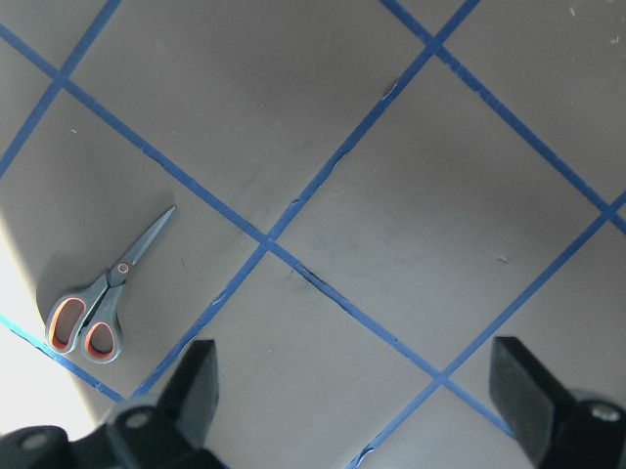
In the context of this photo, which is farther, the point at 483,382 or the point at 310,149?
the point at 483,382

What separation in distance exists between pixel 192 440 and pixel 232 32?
1.224 feet

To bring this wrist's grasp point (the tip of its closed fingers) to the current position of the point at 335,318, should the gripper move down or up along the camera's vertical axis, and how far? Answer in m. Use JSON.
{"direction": "down", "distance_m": 0.049}

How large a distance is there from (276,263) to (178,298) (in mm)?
107

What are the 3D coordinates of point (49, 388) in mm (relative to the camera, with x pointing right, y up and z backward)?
(-290, -166, -486)

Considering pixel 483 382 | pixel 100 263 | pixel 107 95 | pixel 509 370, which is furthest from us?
pixel 483 382

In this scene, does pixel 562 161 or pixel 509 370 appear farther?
pixel 562 161

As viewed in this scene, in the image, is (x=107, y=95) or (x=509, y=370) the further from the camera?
(x=107, y=95)

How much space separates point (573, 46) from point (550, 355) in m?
0.307

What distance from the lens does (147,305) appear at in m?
0.465

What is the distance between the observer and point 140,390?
1.603 feet

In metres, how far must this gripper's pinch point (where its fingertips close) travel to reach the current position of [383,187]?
0.295

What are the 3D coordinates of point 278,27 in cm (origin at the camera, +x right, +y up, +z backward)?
(-3.8, 18.1, -40.3)

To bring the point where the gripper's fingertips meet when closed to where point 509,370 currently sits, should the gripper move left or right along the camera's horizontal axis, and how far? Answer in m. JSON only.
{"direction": "right", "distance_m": 0.042}

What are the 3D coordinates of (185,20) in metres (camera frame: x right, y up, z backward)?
(-0.119, 0.188, -0.401)

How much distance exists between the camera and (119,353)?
47.4 centimetres

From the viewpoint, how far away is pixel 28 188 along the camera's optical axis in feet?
1.429

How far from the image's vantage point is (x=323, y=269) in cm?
45.7

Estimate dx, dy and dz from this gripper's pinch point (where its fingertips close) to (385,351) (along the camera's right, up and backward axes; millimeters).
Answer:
(56, -85, -320)

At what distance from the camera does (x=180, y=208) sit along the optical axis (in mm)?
441

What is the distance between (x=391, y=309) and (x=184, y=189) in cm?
23.8

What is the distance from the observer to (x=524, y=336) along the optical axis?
47.8cm

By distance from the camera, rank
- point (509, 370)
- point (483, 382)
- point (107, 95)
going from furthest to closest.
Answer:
point (483, 382) > point (107, 95) > point (509, 370)

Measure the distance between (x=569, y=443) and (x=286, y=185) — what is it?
1.215 ft

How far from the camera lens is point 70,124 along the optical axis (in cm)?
42.2

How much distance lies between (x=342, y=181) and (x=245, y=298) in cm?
15.4

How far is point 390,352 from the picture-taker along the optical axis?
48.0 centimetres
